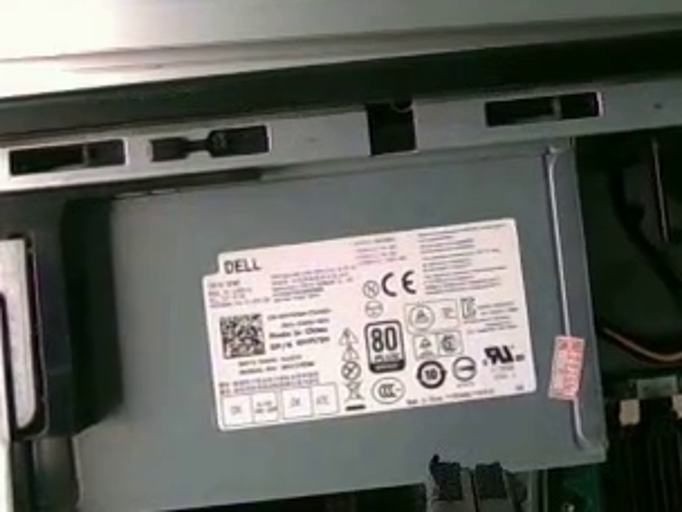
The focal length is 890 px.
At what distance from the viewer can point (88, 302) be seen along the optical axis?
21.9 cm

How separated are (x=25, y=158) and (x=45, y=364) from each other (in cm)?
4.8

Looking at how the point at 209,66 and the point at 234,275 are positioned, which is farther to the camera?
the point at 209,66

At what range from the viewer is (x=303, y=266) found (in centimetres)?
21.8

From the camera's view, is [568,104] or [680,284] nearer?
[568,104]

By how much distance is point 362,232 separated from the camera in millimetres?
217

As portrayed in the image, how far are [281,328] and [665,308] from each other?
204 millimetres

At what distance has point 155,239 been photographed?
219mm

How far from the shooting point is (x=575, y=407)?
0.708 ft

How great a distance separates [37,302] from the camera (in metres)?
0.210

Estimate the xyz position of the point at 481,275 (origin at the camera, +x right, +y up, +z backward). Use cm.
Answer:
(3.4, -0.4, -21.6)

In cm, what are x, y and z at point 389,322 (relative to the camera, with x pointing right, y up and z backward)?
(1.2, -1.6, -21.7)

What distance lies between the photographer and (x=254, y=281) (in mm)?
219

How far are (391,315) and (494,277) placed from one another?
27mm

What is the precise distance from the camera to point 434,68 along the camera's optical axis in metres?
0.204

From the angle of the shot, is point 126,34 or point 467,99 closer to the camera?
point 467,99

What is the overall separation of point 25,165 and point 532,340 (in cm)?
12.7

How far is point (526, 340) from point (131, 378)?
0.096 metres

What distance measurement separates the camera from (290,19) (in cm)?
37.4

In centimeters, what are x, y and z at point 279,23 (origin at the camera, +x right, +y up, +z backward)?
(-2.6, 9.9, -37.4)

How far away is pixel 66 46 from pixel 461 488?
29.5cm
